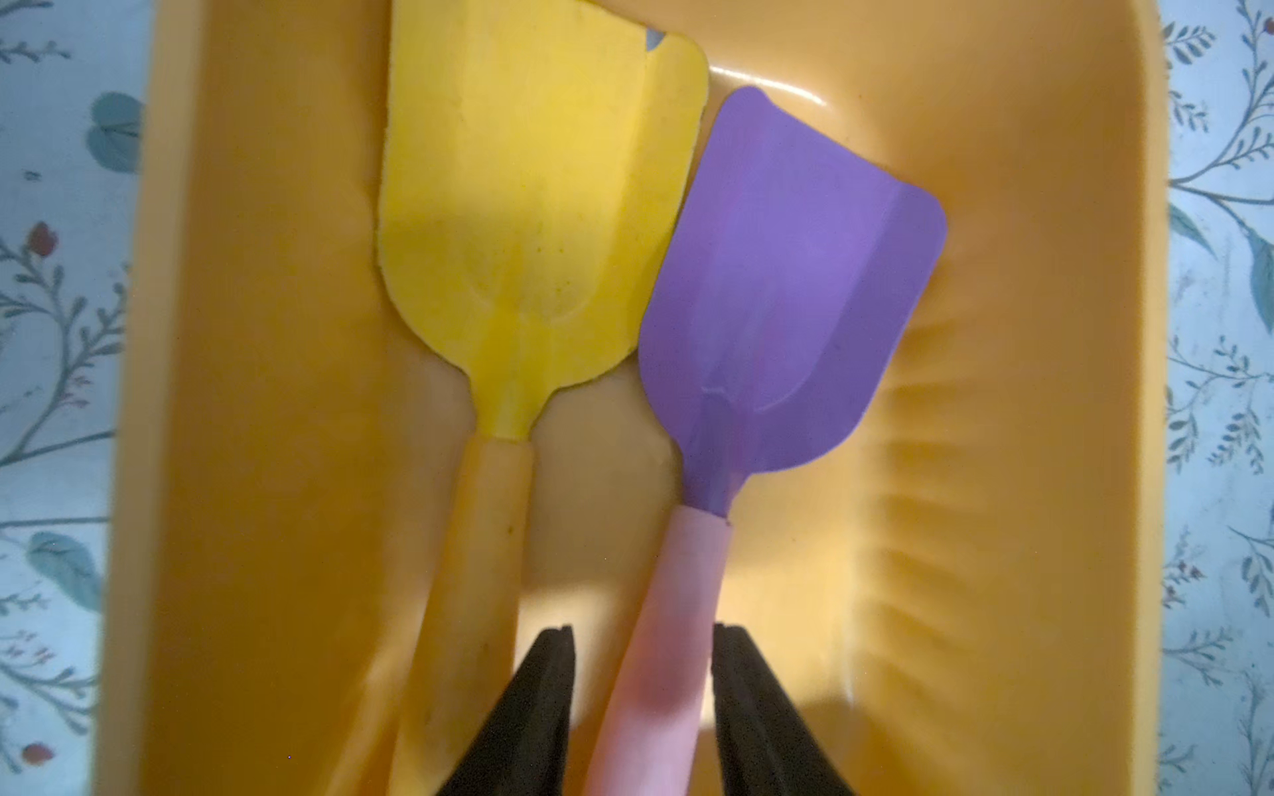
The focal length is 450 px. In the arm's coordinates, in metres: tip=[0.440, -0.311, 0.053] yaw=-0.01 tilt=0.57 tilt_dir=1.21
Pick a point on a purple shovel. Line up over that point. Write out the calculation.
Purple shovel: at (807, 241)
Spot straight below the gripper: (611, 597)
Offset right in the picture ≈ 0.050 m
Offset up in the picture ≈ 0.092 m
Picture right, in the arm's axes = (cos(yaw), sin(yaw)) = (cos(-0.01), sin(-0.01)) = (1.000, -0.010)
Picture up, in the arm's axes = (-sin(yaw), cos(yaw)) = (0.010, 1.000)
Move = offset right × picture right + offset up × picture up = 0.050 × (1.000, -0.010) + 0.092 × (0.010, 1.000) = (0.051, 0.091) m
Target = tip + move = (0.440, -0.311) + (0.051, 0.091) = (0.491, -0.220) m
Length of the move = √(0.051² + 0.091²) = 0.104 m
Lined up already (within 0.02 m)? 0.104 ≥ 0.02, so no
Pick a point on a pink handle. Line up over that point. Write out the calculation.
Pink handle: at (643, 755)
Spot straight below the gripper: (611, 597)
Offset right in the picture ≈ 0.004 m
Offset up in the picture ≈ -0.028 m
Picture right, in the arm's axes = (cos(yaw), sin(yaw)) = (cos(-0.01), sin(-0.01)) = (1.000, -0.010)
Picture up, in the arm's axes = (-sin(yaw), cos(yaw)) = (0.010, 1.000)
Move = offset right × picture right + offset up × picture up = 0.004 × (1.000, -0.010) + (-0.028) × (0.010, 1.000) = (0.004, -0.028) m
Target = tip + move = (0.440, -0.311) + (0.004, -0.028) = (0.444, -0.339) m
Length of the move = √(0.004² + (-0.028)²) = 0.028 m
Lined up already (within 0.02 m)? 0.028 ≥ 0.02, so no
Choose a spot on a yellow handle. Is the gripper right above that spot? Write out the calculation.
Yellow handle: at (462, 667)
Spot straight below the gripper: (611, 597)
Offset right in the picture ≈ -0.037 m
Offset up in the picture ≈ -0.003 m
Picture right, in the arm's axes = (cos(yaw), sin(yaw)) = (cos(-0.01), sin(-0.01)) = (1.000, -0.010)
Picture up, in the arm's axes = (-sin(yaw), cos(yaw)) = (0.010, 1.000)
Move = offset right × picture right + offset up × picture up = -0.037 × (1.000, -0.010) + (-0.003) × (0.010, 1.000) = (-0.037, -0.003) m
Target = tip + move = (0.440, -0.311) + (-0.037, -0.003) = (0.403, -0.314) m
Length of the move = √((-0.037)² + (-0.003)²) = 0.037 m
Lined up (within 0.02 m)? 0.037 ≥ 0.02, so no
